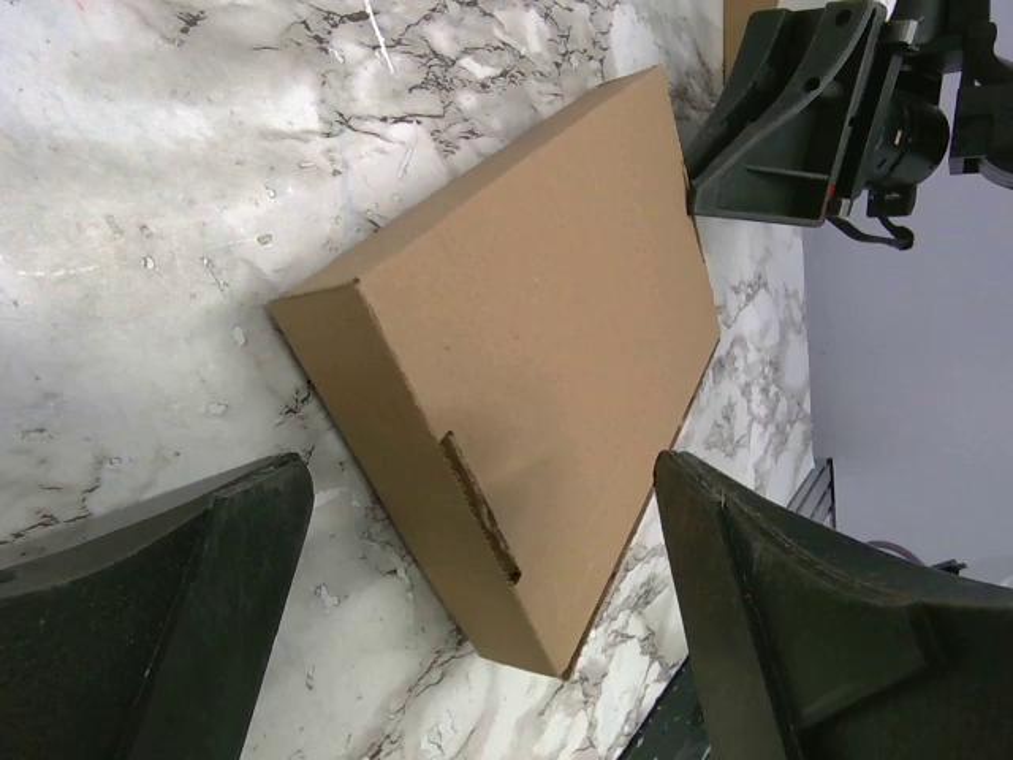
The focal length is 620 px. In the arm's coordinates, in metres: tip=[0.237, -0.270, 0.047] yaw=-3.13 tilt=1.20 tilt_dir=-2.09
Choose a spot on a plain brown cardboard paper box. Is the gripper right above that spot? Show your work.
Plain brown cardboard paper box: pixel (529, 317)
Where the gripper would land: (480, 465)
Error right in the picture ≈ 0.022 m
Error up in the picture ≈ 0.039 m
Picture right, in the arm's axes = (cos(yaw), sin(yaw)) = (cos(-3.13), sin(-3.13)) = (-1.000, -0.012)
Picture up, in the arm's axes = (-sin(yaw), cos(yaw)) = (0.012, -1.000)
Move = error right × picture right + error up × picture up = 0.022 × (-1.000, -0.012) + 0.039 × (0.012, -1.000) = (-0.022, -0.039) m
New position = tip + move = (0.237, -0.270) + (-0.022, -0.039) = (0.215, -0.309) m
Distance to move = √((-0.022)² + (-0.039)²) = 0.045 m
Lined up (within 0.02 m)? 0.045 ≥ 0.02, so no
